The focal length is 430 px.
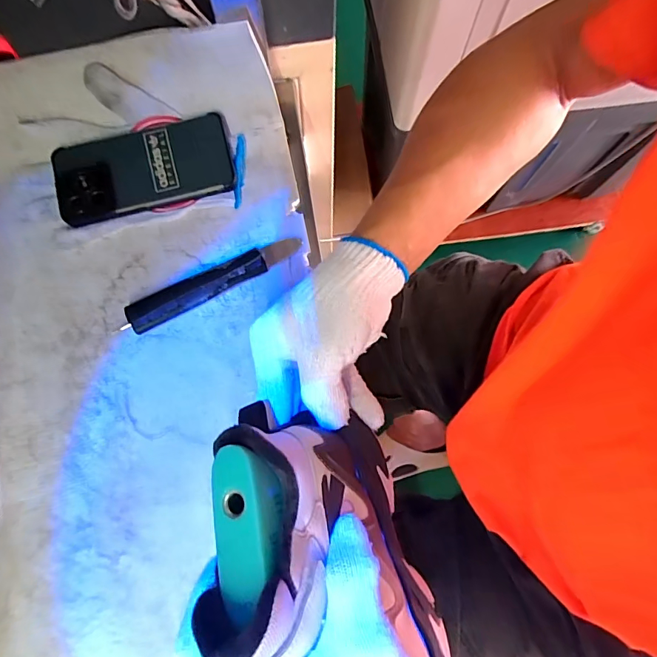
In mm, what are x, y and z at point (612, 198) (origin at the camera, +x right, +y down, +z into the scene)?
(720, -329, 1092)

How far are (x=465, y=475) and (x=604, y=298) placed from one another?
0.244m

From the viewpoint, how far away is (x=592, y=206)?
3.572ft

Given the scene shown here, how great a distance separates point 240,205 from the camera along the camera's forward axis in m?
0.417

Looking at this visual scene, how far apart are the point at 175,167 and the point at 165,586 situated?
363 mm

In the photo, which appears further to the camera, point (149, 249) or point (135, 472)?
point (149, 249)

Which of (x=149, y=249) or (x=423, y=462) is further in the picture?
(x=423, y=462)

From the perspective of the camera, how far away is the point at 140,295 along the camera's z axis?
40.0cm

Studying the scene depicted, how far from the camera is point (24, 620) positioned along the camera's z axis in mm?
329

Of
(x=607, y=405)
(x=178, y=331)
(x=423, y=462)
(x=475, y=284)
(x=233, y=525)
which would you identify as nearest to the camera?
(x=233, y=525)

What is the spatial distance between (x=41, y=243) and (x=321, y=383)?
0.309 m

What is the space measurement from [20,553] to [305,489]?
0.855 ft

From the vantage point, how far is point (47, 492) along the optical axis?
1.151 feet

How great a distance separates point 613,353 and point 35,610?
468mm

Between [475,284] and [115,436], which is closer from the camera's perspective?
[115,436]

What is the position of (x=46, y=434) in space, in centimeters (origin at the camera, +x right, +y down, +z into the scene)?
(-23.7, 8.9, 36.2)

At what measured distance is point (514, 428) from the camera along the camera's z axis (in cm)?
39.2

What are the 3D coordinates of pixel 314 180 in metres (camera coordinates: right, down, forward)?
(-0.021, -0.227, 0.662)

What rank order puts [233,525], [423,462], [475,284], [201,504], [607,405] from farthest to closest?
1. [423,462]
2. [475,284]
3. [201,504]
4. [607,405]
5. [233,525]

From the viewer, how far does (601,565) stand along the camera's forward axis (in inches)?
13.08

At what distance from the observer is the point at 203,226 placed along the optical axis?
41.5 centimetres

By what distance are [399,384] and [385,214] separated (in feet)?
1.140

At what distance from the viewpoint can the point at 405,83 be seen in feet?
2.146
